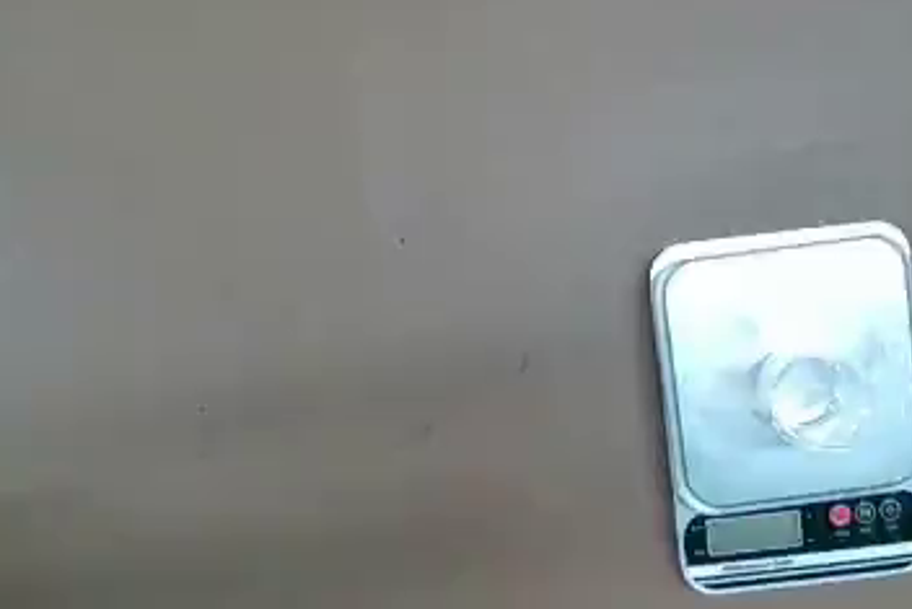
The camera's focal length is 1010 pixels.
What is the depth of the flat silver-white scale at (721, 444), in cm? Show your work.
Physical span ≈ 20.7 cm
Opposite edges: (776, 233), (812, 584)
Apparent span = √((812 - 776)² + (584 - 233)²) = 353 px
Depth = focal length · physical span / apparent span = 1010 · 20.7 / 353 = 59.2 cm
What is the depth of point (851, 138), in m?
0.575
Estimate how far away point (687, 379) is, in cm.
56.1
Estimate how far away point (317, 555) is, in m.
0.598
